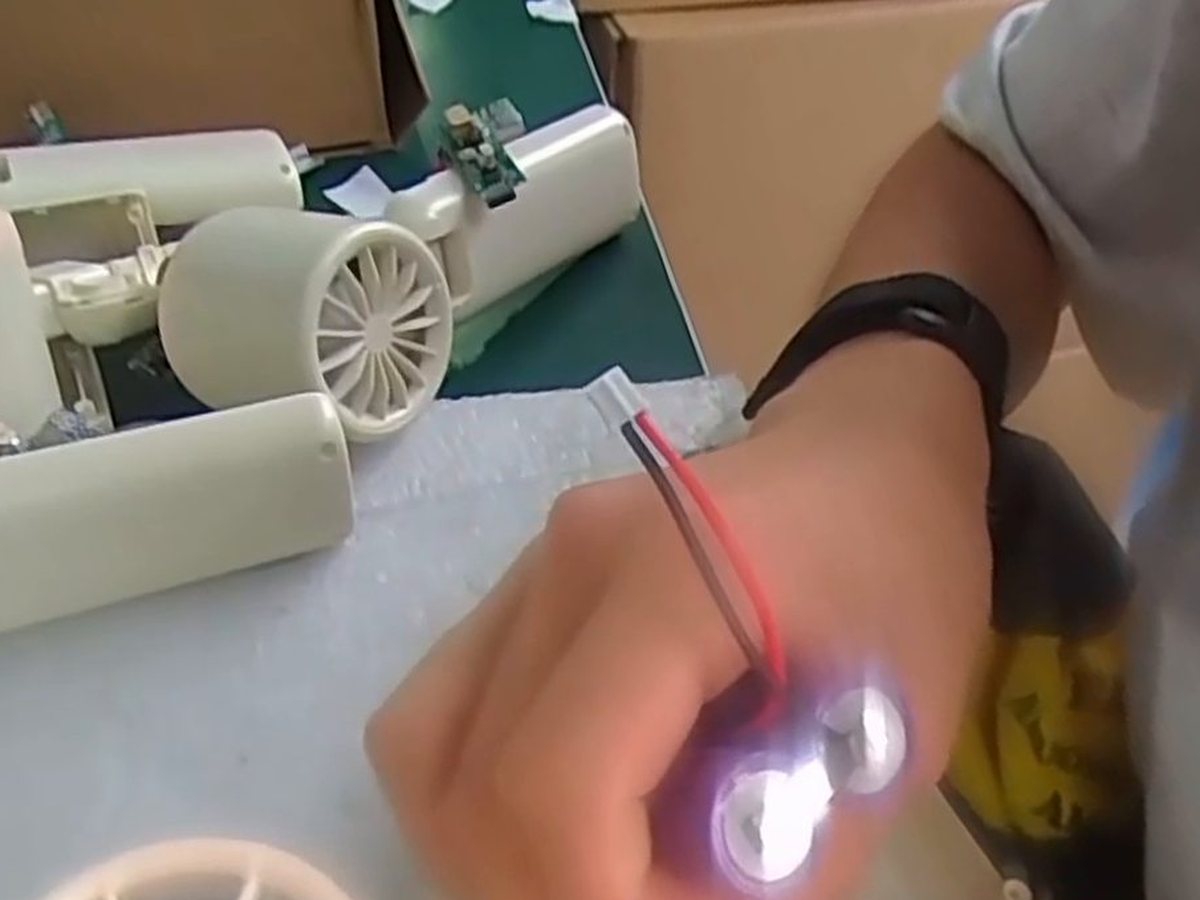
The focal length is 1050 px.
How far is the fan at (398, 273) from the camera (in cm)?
30.7
